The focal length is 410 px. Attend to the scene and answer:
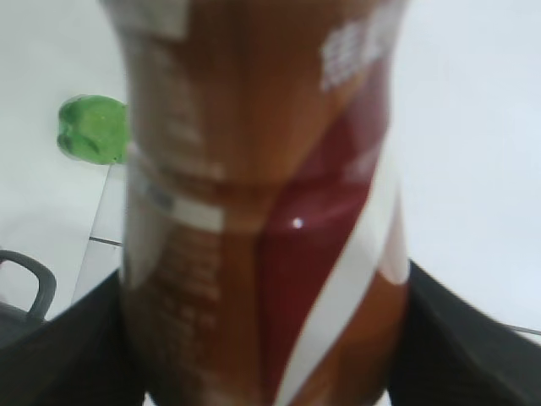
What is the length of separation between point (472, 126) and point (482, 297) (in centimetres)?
24.9

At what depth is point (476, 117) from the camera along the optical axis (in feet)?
1.81

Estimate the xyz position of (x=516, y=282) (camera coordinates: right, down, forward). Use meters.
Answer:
(0.350, 0.135, 0.601)

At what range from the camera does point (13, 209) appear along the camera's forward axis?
0.35 m

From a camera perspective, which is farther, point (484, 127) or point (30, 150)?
point (484, 127)

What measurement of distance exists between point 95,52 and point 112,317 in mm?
394

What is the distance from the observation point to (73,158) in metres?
0.40

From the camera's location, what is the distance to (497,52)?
21.05 inches

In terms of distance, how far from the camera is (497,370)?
6.2cm

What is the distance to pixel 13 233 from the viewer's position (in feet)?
1.15

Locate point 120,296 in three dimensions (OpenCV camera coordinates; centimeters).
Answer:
(-3.2, 2.3, 8.9)

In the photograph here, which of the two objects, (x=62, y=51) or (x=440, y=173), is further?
(x=440, y=173)

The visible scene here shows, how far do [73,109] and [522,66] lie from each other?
53.5cm

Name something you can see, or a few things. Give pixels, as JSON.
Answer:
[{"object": "coffee bottle", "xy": [263, 212]}]

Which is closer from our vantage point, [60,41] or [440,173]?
[60,41]

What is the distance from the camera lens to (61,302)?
1.406 feet

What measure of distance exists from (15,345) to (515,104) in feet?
2.01

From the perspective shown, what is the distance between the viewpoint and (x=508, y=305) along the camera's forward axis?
0.61m
